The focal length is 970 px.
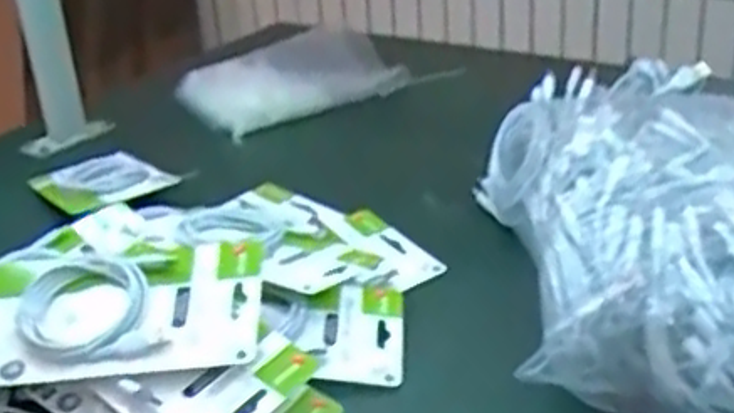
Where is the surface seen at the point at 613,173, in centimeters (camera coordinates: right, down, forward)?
(15.3, -2.0, 60.0)

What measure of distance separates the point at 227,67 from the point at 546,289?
549 millimetres

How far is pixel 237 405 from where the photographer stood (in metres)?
0.559

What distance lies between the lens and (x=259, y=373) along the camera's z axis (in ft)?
1.862

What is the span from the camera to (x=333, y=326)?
0.653m

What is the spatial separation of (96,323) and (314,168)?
0.436 meters

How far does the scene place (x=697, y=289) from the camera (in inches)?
20.04

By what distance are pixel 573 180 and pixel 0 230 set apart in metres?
0.630

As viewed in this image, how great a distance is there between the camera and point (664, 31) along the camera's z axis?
142.6 cm

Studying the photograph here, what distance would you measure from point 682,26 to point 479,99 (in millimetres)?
473

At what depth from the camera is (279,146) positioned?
0.973 m

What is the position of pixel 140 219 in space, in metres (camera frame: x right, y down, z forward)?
(-0.181, 0.010, 0.779)

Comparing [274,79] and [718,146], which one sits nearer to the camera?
[718,146]

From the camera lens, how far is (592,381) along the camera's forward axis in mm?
549

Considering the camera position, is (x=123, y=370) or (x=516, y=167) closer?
(x=123, y=370)

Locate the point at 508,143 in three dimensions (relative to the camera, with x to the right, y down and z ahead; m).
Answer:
(0.108, -0.048, 0.745)

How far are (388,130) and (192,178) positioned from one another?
0.257 metres

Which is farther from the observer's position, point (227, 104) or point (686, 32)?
point (686, 32)

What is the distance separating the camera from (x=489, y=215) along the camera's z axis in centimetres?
78.1

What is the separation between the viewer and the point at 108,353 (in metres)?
0.576

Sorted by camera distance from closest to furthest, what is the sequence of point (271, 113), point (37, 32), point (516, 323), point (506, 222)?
point (516, 323) < point (506, 222) < point (37, 32) < point (271, 113)

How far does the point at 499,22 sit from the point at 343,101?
576mm

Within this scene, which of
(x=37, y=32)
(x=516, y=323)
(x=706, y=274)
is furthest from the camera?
(x=37, y=32)
